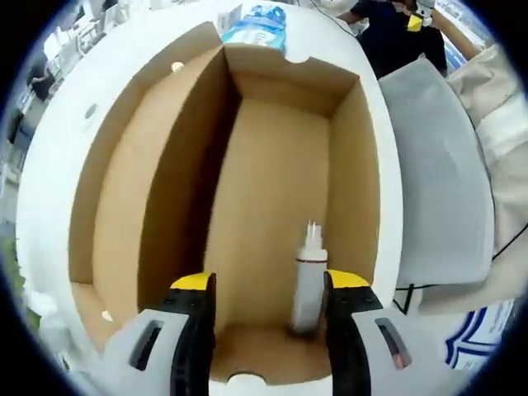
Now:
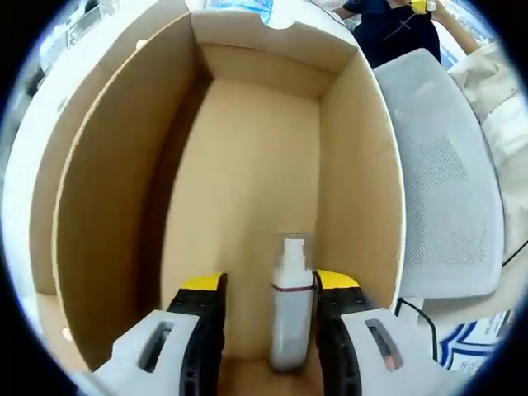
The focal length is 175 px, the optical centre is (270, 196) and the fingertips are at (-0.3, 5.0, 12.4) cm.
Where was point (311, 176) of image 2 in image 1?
[323, 180]
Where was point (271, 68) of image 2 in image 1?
[290, 92]
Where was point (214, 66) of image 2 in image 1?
[243, 88]
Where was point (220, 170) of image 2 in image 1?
[253, 175]
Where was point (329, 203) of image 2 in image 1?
[336, 201]
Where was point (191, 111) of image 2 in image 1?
[228, 126]
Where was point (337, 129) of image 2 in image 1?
[342, 144]
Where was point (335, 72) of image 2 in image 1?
[341, 95]
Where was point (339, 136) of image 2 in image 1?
[344, 150]
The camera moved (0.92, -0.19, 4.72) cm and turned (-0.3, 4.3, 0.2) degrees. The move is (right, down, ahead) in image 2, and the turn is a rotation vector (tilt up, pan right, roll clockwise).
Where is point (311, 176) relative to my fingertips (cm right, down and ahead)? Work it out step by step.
In image 1: (323, 180)
Lens distortion: small
Without the rotation = (323, 180) rotated by (0.3, -4.3, -0.2) degrees = (309, 179)
Parallax in y = 179 - 176 = 3 px, too small to triangulate
Depth: about 15.9 cm
Right of the camera = (x - centre x) * depth / focal length = (311 - 270) * 15.9 / 175 = 3.7 cm
Down from the camera = (y - centre y) * depth / focal length = (176 - 196) * 15.9 / 175 = -1.8 cm
From the fingertips = (right, down, depth) - fingertips = (3.7, -1.8, 15.9) - (-0.3, 5.0, 12.4) = (4.0, -6.8, 3.5) cm
Between the fingers? no
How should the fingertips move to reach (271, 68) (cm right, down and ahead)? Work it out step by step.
In image 1: (290, 92)
Lens distortion: too large to triangulate
Depth: about 14.3 cm
Right of the camera: about 0.1 cm
Down from the camera: about -13.0 cm
From the fingertips = (right, down, depth) - fingertips = (0.1, -13.0, 14.3) - (-0.3, 5.0, 12.4) = (0.4, -18.0, 1.9) cm
Between the fingers? no
